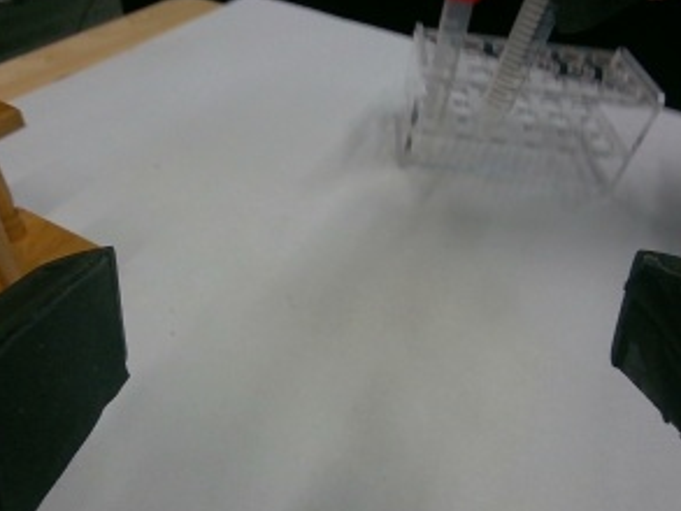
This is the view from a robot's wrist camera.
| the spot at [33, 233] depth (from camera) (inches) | 10.2 |
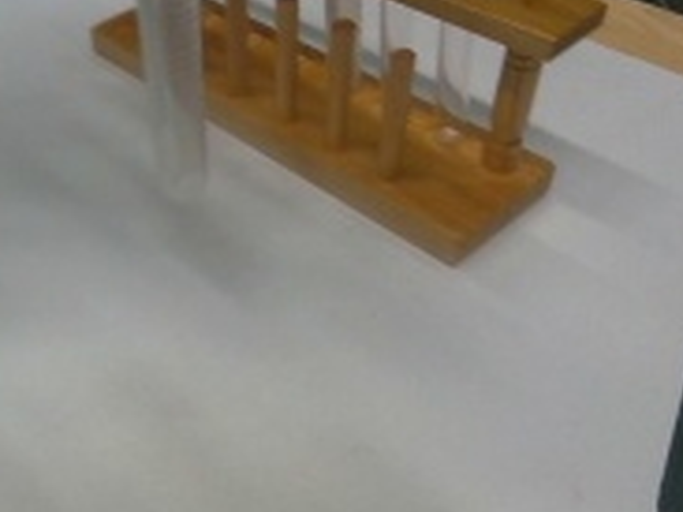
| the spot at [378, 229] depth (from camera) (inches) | 13.8 |
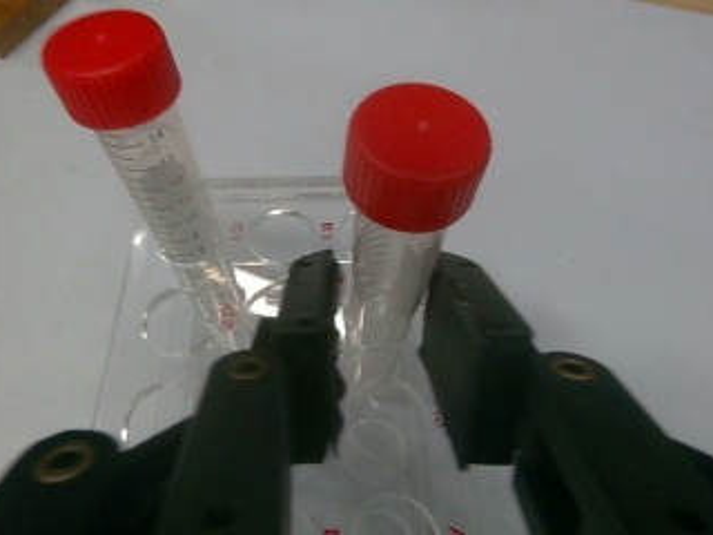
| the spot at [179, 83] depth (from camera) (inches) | 3.4 |
